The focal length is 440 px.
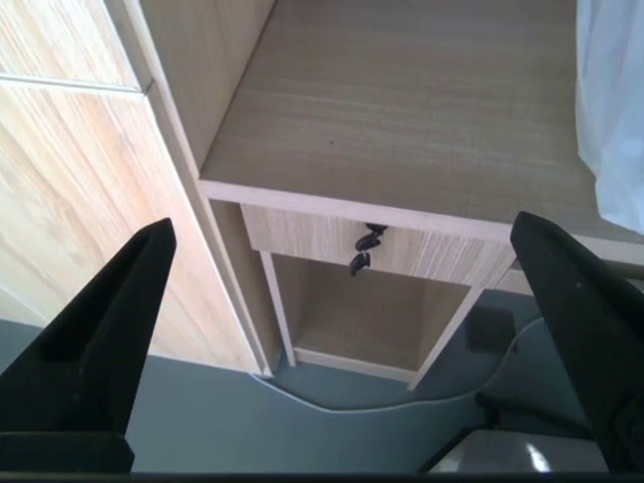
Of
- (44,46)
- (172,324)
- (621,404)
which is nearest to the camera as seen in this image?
(621,404)

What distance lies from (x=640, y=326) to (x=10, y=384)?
12.1cm

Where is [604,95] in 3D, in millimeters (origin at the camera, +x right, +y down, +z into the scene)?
(248, -128, 396)

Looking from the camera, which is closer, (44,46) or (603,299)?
(603,299)

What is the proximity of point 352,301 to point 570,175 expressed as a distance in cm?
62.5

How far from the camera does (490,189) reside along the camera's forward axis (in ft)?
1.35

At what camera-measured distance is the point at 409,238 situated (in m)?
0.46

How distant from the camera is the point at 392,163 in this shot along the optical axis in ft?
1.41

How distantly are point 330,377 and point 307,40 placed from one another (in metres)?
0.75

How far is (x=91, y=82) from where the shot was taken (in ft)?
1.04

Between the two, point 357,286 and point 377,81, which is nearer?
point 377,81

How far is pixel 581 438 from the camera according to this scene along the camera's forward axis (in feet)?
3.13

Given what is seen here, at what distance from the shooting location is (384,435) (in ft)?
3.16

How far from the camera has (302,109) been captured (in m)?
0.47

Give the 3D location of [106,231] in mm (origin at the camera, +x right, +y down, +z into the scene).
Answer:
(-255, -12, 503)

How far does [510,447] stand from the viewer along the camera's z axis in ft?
3.10

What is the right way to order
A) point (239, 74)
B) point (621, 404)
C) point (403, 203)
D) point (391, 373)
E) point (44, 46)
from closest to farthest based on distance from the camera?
1. point (621, 404)
2. point (44, 46)
3. point (403, 203)
4. point (239, 74)
5. point (391, 373)

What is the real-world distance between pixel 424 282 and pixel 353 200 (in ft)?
2.14

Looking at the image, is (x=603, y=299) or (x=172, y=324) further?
(x=172, y=324)

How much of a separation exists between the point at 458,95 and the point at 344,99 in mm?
123

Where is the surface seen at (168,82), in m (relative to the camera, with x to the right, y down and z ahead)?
(-0.119, -0.123, 0.334)

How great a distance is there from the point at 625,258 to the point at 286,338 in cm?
61.8

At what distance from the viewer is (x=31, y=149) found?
1.289 feet
